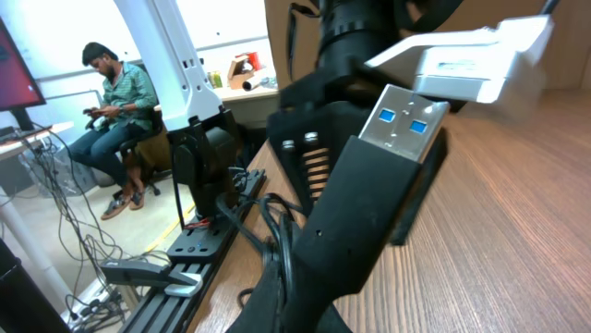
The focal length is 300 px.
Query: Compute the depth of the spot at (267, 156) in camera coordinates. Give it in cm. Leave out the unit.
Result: 67.3
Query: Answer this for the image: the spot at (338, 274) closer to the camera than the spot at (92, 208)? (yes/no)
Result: Yes.
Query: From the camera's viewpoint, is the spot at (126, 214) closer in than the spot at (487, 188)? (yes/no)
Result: No.
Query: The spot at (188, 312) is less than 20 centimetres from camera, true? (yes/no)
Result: No.
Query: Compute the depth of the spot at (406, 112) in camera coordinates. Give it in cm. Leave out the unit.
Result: 9.8
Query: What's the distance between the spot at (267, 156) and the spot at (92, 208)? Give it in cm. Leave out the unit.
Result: 237.1
